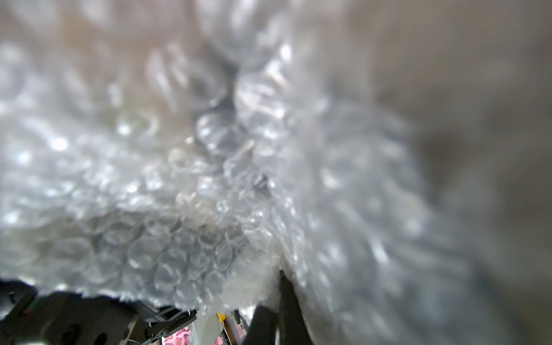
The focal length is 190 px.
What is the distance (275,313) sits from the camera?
0.07m

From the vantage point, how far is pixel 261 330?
0.06 m

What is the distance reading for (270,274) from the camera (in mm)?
90

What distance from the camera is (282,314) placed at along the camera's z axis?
68 mm

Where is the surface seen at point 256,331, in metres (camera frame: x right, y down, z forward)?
(-0.006, 0.047, 0.061)

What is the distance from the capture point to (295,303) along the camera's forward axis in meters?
0.07

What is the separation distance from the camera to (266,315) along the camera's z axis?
0.07 meters

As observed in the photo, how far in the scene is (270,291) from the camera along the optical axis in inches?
3.10

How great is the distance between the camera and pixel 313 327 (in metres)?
0.08

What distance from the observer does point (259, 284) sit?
0.09 m
